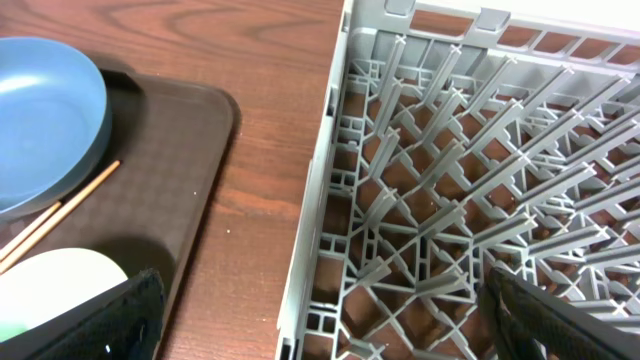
* **end effector to the chopstick at column 41, row 231 axial:** 0.175 m
* **sideways move to the chopstick at column 41, row 231:** left: 0.255 m
